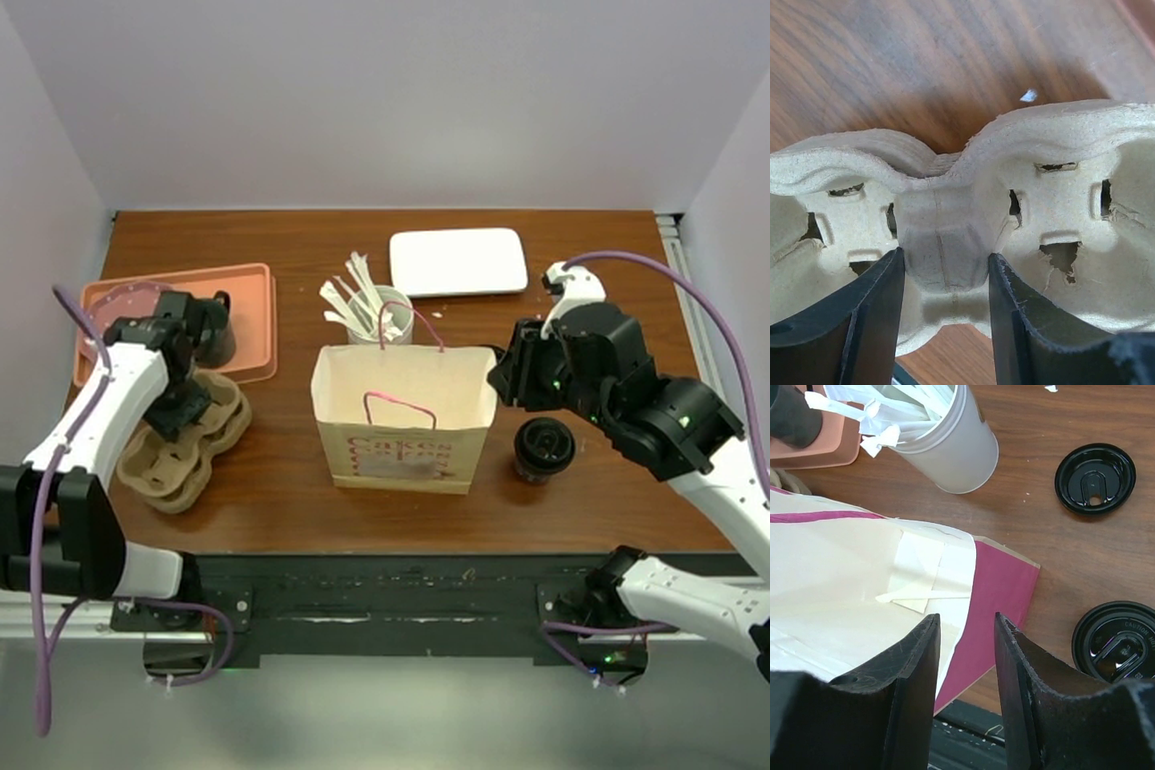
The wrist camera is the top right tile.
<question>Give me the range from the camera to the cardboard cup carrier seen at (1120, 209).</question>
<answer>The cardboard cup carrier seen at (1120, 209) sits about 16.2 cm away.</answer>
<question>Tell me the distance from the viewpoint to pixel (844, 257).</question>
<answer>It's 19.0 cm away.</answer>
<question>How far is pixel (1058, 132) from where the picture was taken?</question>
<answer>11.7 cm, roughly.</answer>
<question>Of the two, pixel (822, 275) and pixel (1000, 296), which is closest to the camera?</question>
<answer>Pixel (1000, 296), I think.</answer>
<question>Now determine: pixel (1151, 155) or pixel (1107, 96), which is farther from the camera?</question>
<answer>Pixel (1107, 96) is further away.</answer>
<question>Tell me how far it is between pixel (1107, 96) and the cardboard cup carrier seen at (1120, 209).</question>
<answer>Roughly 7.2 cm.</answer>
<question>I'd like the distance from the camera to pixel (925, 88).</question>
<answer>20.7 cm from the camera.</answer>
